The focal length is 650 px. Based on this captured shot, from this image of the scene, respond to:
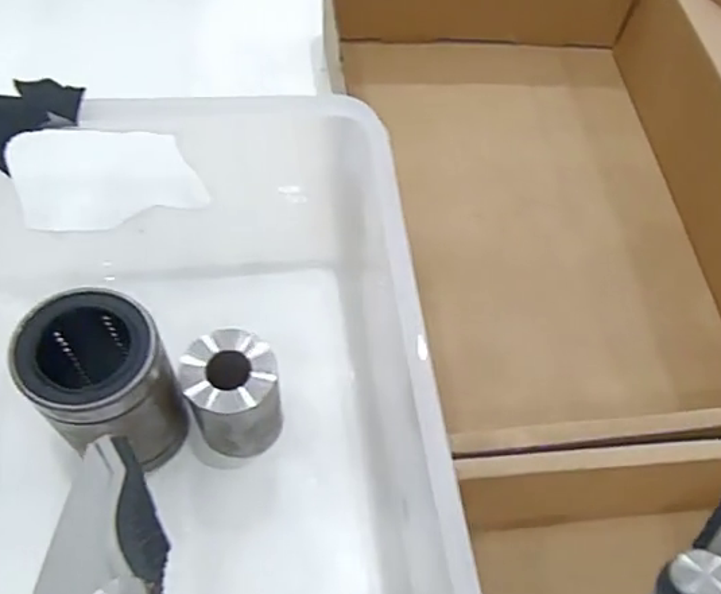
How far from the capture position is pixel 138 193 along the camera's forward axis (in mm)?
306

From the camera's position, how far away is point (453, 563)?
18.0 centimetres

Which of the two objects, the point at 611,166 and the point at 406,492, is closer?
the point at 406,492

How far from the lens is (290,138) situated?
0.291 metres

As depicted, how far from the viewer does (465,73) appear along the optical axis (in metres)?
0.448

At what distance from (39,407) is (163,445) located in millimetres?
60

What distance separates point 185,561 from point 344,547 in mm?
68

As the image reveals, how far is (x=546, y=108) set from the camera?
0.437 metres

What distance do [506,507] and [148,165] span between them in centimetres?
20.8

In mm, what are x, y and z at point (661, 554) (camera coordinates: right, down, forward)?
(140, 120, 274)

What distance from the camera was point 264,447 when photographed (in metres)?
0.298

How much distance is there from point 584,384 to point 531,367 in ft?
0.096

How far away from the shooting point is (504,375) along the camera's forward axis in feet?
1.066

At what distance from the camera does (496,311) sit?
1.137 feet

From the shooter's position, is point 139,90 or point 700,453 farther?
point 139,90

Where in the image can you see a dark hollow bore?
[89,379]

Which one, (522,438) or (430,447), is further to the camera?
(522,438)

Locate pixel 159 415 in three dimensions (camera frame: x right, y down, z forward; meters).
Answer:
(-0.082, 0.048, 0.266)
